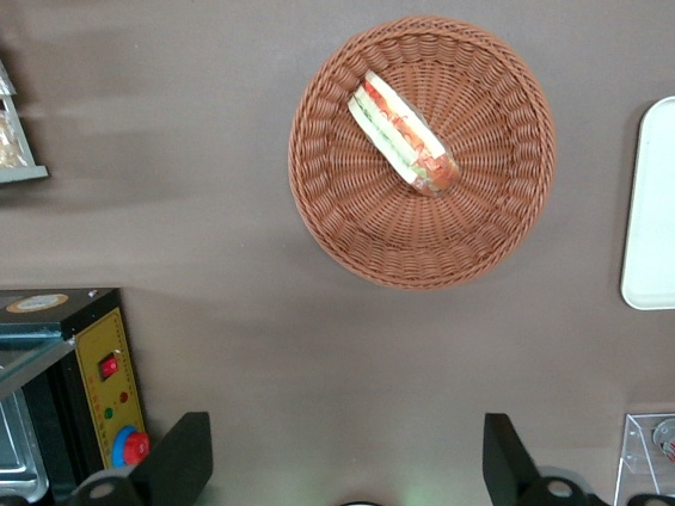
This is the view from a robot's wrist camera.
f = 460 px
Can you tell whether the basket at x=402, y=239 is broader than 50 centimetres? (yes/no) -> no
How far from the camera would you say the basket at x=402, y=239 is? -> 0.578 metres from the camera.
